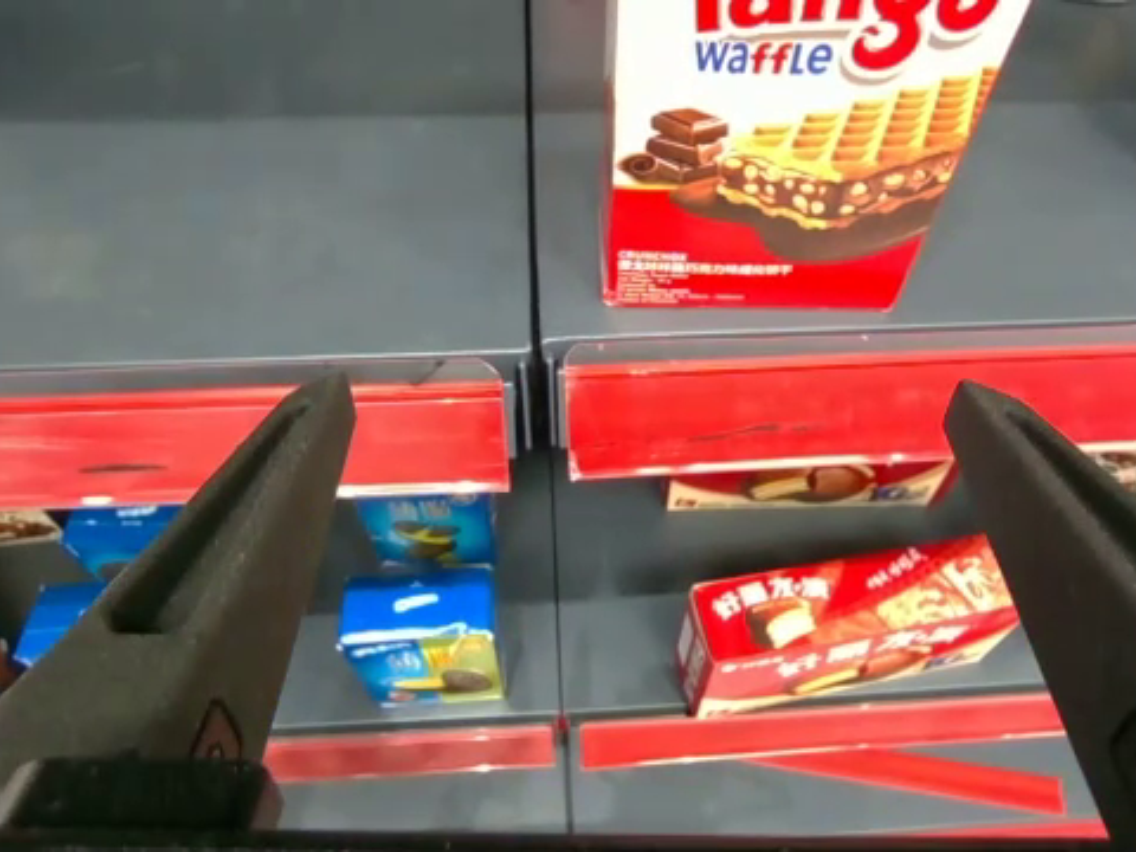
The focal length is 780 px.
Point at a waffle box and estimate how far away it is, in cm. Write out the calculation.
Location: (801, 105)
Opposite edges: (610, 151), (960, 155)
Size in pixels = √((960 − 610)² + (155 − 151)²) = 350 px
Real size ≈ 9.5 cm
Depth = focal length × real size ÷ size in pixels = 780 × 9.5 ÷ 350 = 21.2 cm
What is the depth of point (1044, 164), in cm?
30.8
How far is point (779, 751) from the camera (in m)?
0.570
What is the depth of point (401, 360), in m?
0.246
